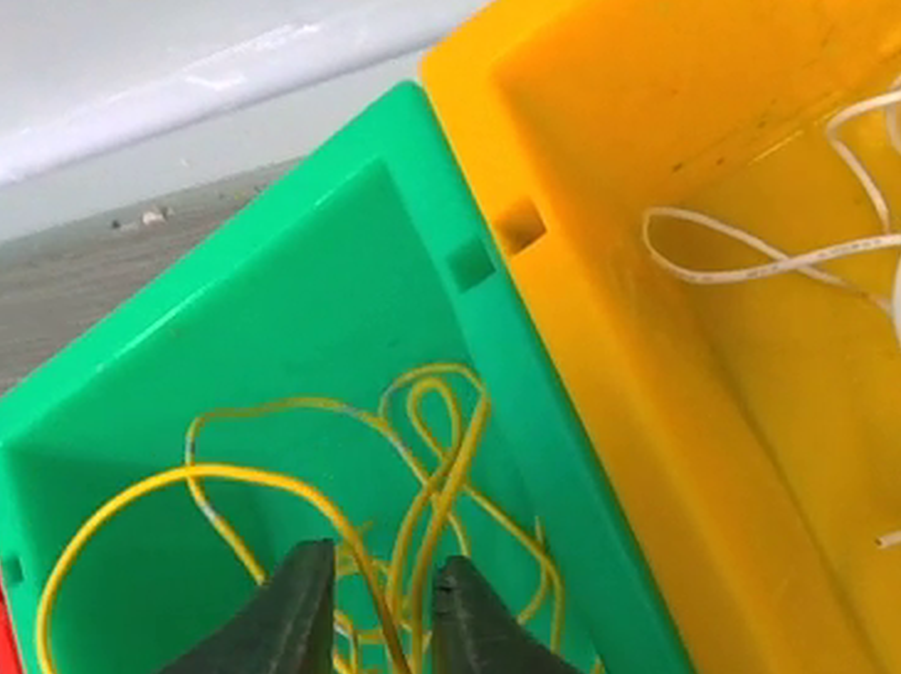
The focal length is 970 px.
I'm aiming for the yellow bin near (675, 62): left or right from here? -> In the photo, the yellow bin near (675, 62) is found to the right of the gripper.
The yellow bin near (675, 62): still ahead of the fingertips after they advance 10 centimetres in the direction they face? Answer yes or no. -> No.
